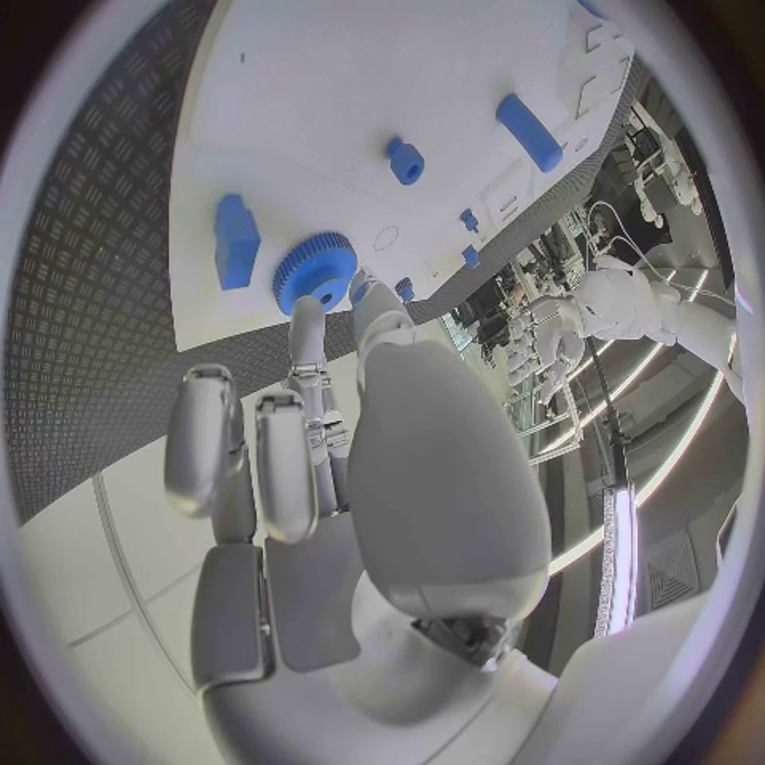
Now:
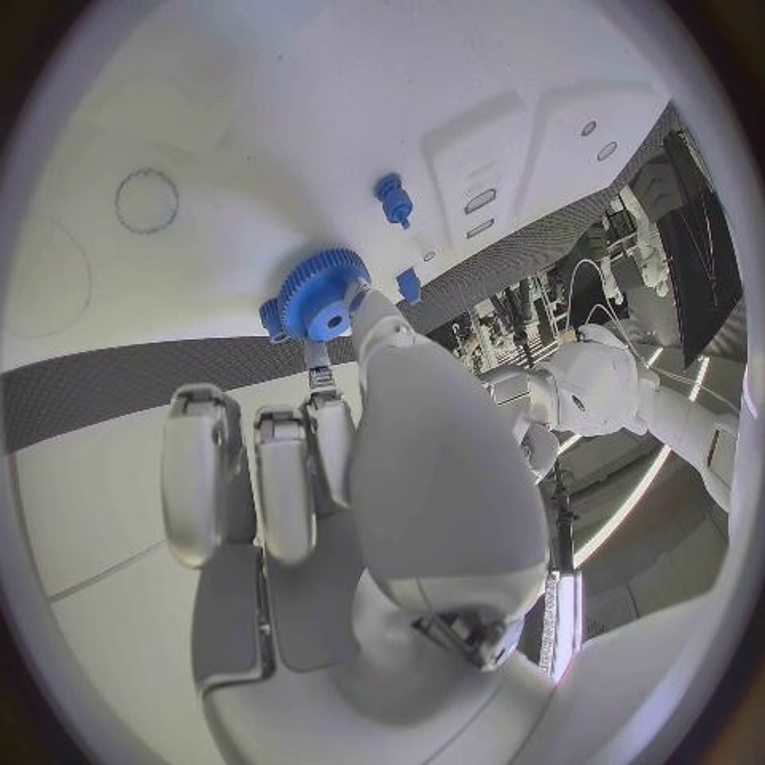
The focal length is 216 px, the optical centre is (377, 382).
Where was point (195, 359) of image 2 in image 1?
[342, 327]
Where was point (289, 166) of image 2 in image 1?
[433, 220]
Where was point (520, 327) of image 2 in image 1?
[558, 268]
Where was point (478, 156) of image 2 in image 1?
[504, 189]
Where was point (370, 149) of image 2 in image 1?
[460, 205]
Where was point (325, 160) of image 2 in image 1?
[445, 214]
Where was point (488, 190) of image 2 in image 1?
[511, 197]
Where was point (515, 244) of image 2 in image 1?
[536, 208]
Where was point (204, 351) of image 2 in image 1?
[350, 320]
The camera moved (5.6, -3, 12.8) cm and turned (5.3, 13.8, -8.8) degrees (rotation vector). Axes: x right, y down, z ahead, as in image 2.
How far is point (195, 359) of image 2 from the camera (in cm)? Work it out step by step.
In image 1: (342, 327)
Lens distortion: too large to triangulate
Depth by eye ~ 15.7 cm
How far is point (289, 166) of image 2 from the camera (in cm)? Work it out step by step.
In image 1: (433, 220)
Lens distortion: too large to triangulate
Depth by eye ~ 6.1 cm
